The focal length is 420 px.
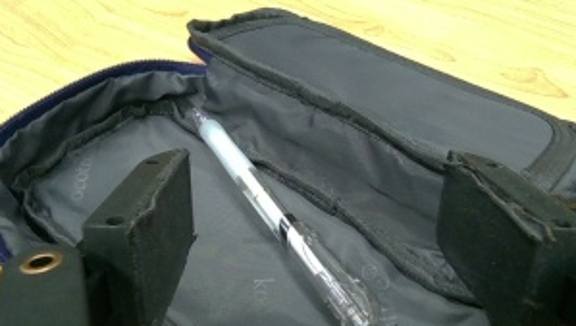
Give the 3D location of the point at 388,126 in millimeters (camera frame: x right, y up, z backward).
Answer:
(42, 15, -178)

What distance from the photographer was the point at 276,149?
210 millimetres

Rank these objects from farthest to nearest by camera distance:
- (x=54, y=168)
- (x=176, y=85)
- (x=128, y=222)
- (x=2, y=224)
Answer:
(x=176, y=85), (x=54, y=168), (x=2, y=224), (x=128, y=222)

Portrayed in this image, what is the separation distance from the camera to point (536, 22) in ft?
0.96

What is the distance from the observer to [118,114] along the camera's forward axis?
22.9 centimetres

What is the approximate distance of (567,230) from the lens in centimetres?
6.8

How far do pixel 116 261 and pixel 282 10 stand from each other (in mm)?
257

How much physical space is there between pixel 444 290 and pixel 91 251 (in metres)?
0.14

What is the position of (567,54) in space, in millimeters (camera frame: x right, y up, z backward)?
(179, 69, -270)

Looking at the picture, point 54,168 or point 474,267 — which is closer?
point 474,267

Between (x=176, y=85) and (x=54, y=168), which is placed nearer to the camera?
(x=54, y=168)

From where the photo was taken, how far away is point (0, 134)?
0.569ft

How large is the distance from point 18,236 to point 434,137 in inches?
6.67

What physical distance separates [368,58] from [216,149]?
0.337 ft

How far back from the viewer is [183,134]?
0.23 m

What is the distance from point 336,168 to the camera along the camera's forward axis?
0.639 ft

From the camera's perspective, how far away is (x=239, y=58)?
0.21 m

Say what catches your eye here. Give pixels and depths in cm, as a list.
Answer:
- open case [413,99]: 20.6 cm
